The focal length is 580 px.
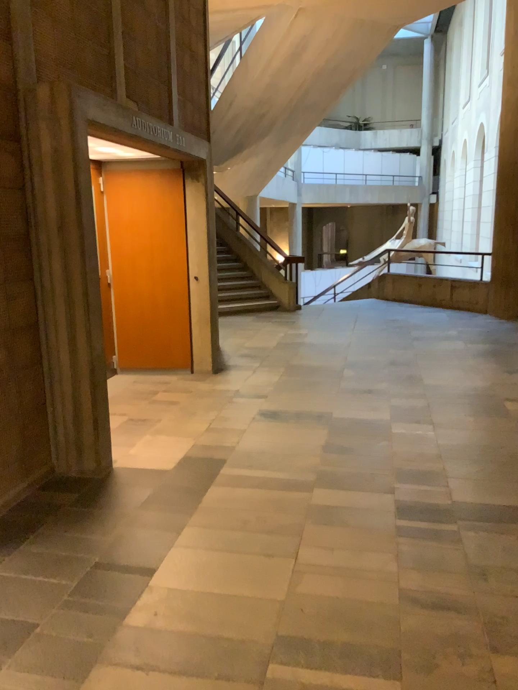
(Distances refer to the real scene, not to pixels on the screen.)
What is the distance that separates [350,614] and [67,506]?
1662 millimetres

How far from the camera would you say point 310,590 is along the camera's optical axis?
2.38 m

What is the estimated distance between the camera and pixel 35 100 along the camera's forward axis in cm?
305

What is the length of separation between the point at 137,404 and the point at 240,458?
4.76 ft

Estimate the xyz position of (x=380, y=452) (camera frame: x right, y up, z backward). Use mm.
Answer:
(792, -747, -3725)

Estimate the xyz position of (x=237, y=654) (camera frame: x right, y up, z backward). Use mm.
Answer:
(-73, -1126, -2041)

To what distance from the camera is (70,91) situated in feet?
10.5

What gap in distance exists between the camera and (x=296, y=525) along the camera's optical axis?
2877 millimetres

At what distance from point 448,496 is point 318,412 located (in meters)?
1.49

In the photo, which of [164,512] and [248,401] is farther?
[248,401]

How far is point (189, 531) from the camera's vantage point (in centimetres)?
286

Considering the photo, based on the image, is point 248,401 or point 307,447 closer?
point 307,447

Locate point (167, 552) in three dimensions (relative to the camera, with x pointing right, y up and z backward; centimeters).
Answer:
(-42, -100, -267)

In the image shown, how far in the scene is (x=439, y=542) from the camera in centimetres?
270

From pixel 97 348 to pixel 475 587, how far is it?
7.77 ft

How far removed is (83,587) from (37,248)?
1809mm

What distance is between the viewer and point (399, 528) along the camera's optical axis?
2.83 m

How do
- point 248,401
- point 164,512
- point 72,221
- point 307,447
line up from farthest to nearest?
point 248,401 > point 307,447 > point 72,221 > point 164,512

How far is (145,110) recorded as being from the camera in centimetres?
484

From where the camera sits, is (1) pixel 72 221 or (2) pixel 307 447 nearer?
(1) pixel 72 221

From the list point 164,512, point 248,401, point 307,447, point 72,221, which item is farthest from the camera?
point 248,401

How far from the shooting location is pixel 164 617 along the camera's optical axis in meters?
2.24

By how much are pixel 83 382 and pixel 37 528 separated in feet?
2.90
